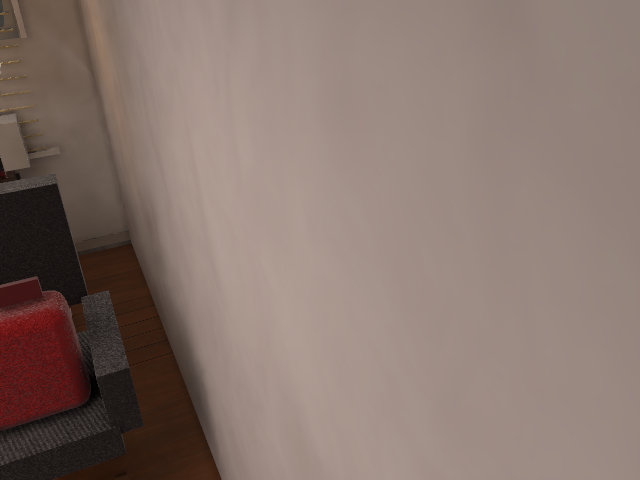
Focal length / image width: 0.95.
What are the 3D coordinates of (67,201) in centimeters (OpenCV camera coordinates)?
(-189.0, -28.8, 455.7)

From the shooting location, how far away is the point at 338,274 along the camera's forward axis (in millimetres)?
801

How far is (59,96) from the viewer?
4232mm

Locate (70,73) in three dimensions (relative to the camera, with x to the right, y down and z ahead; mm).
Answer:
(-1721, -1148, 4199)

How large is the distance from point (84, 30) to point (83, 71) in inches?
11.28

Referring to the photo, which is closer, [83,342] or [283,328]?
[283,328]

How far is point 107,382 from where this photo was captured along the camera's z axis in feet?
7.434

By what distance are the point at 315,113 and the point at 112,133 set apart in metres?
3.530

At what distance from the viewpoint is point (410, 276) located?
2.019ft

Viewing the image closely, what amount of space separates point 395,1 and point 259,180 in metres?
0.555

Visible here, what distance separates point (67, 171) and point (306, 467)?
384.3cm

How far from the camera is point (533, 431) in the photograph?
1.592 feet

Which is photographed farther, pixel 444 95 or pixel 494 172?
pixel 444 95

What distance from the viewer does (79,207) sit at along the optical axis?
15.134ft

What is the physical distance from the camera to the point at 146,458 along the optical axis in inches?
115.95

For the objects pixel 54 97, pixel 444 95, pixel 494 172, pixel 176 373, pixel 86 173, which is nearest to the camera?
pixel 494 172

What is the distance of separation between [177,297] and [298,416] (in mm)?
1626

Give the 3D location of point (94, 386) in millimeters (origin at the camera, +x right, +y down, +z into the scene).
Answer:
(-951, 618, 2569)

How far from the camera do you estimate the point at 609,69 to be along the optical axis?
13.33 inches

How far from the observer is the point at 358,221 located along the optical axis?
2.300 ft

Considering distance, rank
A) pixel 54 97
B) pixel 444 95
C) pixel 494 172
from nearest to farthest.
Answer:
pixel 494 172
pixel 444 95
pixel 54 97

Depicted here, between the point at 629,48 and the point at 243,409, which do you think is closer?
the point at 629,48

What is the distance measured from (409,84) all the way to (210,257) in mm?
1213
